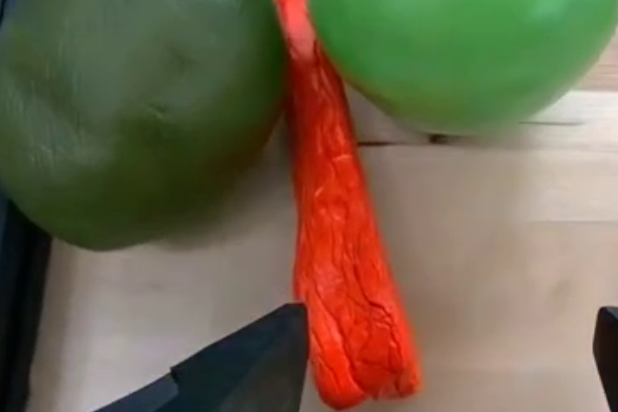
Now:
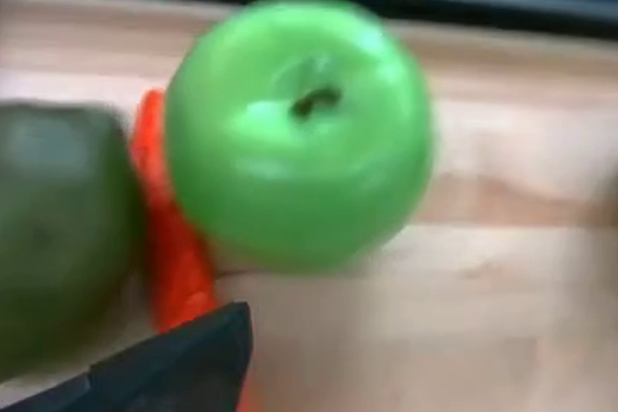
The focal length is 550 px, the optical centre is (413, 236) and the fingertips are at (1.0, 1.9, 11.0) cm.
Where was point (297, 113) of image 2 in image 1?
out of view
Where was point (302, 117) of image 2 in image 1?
out of view
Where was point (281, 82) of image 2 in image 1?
out of view
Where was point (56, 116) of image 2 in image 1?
out of view
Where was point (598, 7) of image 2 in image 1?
out of view
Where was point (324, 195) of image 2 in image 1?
[496, 7]
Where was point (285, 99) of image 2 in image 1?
out of view
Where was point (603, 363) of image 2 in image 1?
out of view
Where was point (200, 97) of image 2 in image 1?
out of view
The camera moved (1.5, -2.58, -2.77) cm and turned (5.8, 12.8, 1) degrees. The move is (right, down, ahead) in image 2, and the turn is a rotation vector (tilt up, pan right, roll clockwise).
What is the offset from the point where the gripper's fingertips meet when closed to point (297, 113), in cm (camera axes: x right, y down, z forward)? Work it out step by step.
Same point in image 1: out of view, so can't triangulate
Estimated depth ≈ 15.1 cm
Right of the camera = (x - centre x) · depth / focal length = (297 - 413) · 15.1 / 550 = -3.2 cm
Down from the camera = (y - centre y) · depth / focal length = (113 - 236) · 15.1 / 550 = -3.4 cm
From the fingertips = (right, down, depth) - fingertips = (-3.2, -3.4, 15.1) - (1.0, 1.9, 11.0) = (-4.2, -5.3, 4.1) cm
Between the fingers? no
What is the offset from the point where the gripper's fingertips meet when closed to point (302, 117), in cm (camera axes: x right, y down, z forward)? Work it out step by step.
Same point in image 1: out of view, so can't triangulate
Estimated depth ≈ 15.1 cm
Right of the camera = (x - centre x) · depth / focal length = (302 - 413) · 15.1 / 550 = -3.0 cm
Down from the camera = (y - centre y) · depth / focal length = (117 - 236) · 15.1 / 550 = -3.3 cm
From the fingertips = (right, down, depth) - fingertips = (-3.0, -3.3, 15.1) - (1.0, 1.9, 11.0) = (-4.0, -5.2, 4.1) cm
Between the fingers? no
